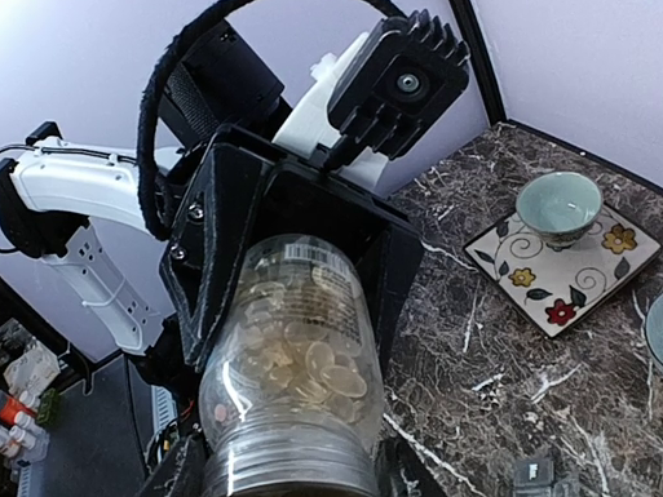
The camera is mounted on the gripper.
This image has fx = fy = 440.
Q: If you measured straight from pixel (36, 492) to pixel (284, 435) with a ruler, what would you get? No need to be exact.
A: The real-world distance between pixel (36, 492) and pixel (284, 435) is approximately 84cm.
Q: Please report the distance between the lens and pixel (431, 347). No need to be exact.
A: From the viewpoint of this photo, pixel (431, 347) is 55cm away.
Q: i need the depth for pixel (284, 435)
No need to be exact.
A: Along the camera's viewing axis, pixel (284, 435) is 8cm out.
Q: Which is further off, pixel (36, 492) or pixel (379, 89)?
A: Ranking pixel (36, 492) and pixel (379, 89) by depth, the farther comes out as pixel (36, 492).
